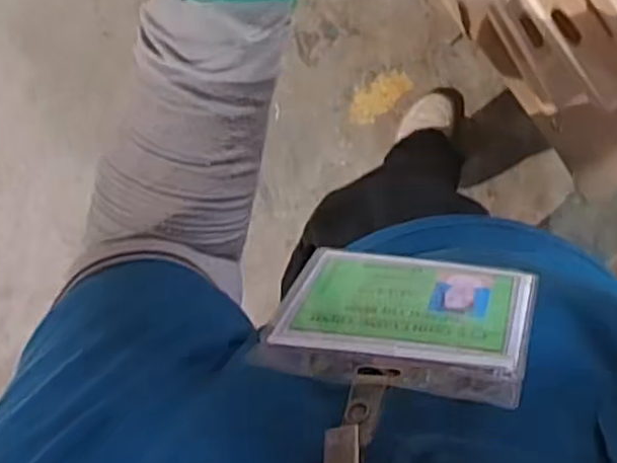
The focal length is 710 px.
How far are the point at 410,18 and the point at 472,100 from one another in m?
0.195

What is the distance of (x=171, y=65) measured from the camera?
307 millimetres

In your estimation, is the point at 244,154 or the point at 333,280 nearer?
the point at 333,280

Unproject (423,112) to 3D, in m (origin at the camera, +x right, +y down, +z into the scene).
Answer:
(0.221, -0.225, 1.322)

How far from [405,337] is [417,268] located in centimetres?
4.7

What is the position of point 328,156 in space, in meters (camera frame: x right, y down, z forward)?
(0.045, -0.150, 1.424)

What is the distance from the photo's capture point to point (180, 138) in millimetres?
340

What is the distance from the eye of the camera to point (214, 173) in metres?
0.353

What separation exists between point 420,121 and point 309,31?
0.902 feet

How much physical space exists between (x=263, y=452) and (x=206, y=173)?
16.0 cm

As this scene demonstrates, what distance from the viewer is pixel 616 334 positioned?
0.299m

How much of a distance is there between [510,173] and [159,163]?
110.2cm

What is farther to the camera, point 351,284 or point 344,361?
point 351,284

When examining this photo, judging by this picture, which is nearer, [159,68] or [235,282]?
[159,68]

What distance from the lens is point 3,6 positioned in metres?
1.520

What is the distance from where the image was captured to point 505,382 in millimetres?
243

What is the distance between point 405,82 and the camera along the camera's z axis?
1359 millimetres

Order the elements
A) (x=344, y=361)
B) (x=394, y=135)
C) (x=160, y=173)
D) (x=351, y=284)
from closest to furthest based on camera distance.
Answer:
1. (x=344, y=361)
2. (x=351, y=284)
3. (x=160, y=173)
4. (x=394, y=135)

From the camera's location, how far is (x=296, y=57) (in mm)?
1390

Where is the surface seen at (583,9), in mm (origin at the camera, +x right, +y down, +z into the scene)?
(184, -150, 449)

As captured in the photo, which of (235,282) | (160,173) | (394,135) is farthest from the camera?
(394,135)

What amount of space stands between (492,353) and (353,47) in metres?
1.183

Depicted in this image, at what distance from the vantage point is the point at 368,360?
0.259 metres
